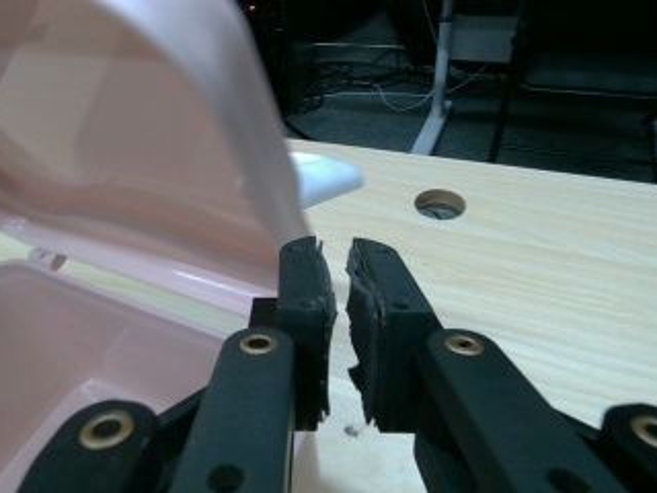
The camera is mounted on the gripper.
Query: The spot at pixel (448, 204) — depth? Measure in centimeters.
Result: About 46.5 centimetres from the camera.
Query: Quick one: the spot at pixel (372, 23) or the spot at pixel (5, 448), which is farther out from the camera?
Result: the spot at pixel (372, 23)
Query: Can you tell how far the spot at pixel (374, 444) is from the camera? Measure in centimeters.
Result: 28.7 centimetres from the camera.
Query: What is the depth value of the spot at pixel (528, 329)? Measure in centimeters.
Result: About 34.5 centimetres.
Query: Is the spot at pixel (286, 58) out past 70 centimetres from the camera? Write 1 for yes and 0 for no.
Result: 1
Query: Estimate depth: the spot at pixel (534, 105). Measure in centimeters.
Result: Maybe 180.4 centimetres.
Query: Kindly provide the distance between the spot at pixel (534, 105) and the spot at pixel (286, 58). Measure in centimeters.
Result: 98.6 centimetres
Query: How far is the spot at pixel (374, 444) from the spot at pixel (5, 448)? Measure in centimeters.
Result: I'd say 24.5 centimetres.
